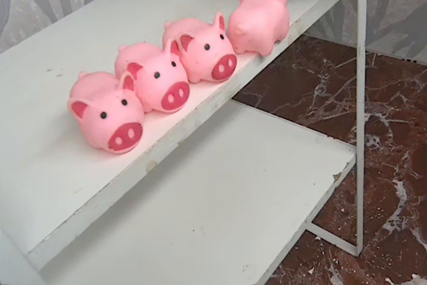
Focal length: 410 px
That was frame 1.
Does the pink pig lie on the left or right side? Left
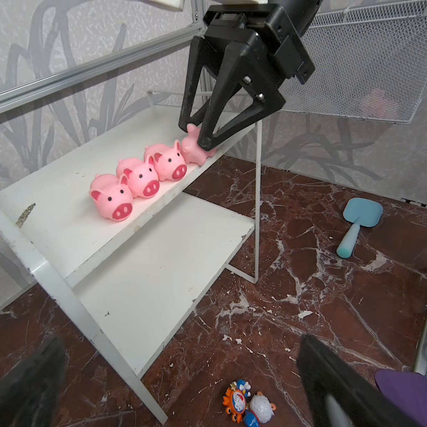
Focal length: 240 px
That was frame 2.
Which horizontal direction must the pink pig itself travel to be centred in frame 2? Right
